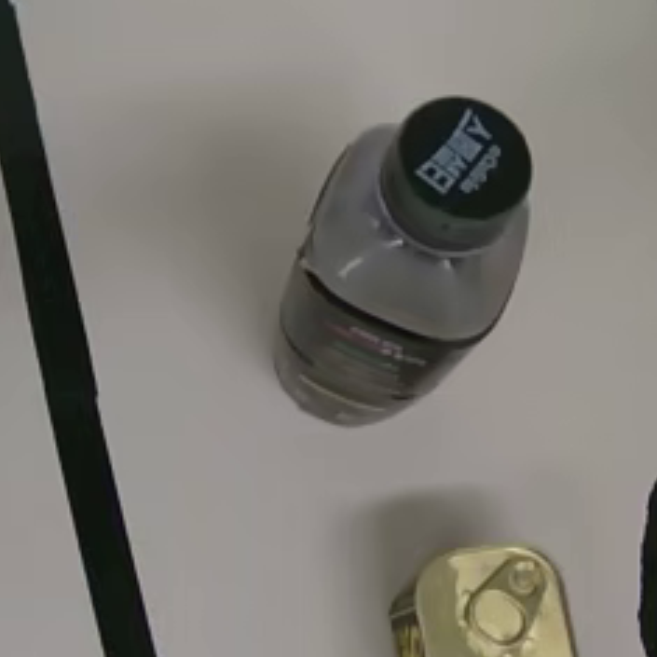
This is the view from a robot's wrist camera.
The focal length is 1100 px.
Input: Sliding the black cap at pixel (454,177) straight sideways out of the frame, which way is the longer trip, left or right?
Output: left
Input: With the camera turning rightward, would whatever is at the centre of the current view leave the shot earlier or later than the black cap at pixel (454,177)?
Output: earlier
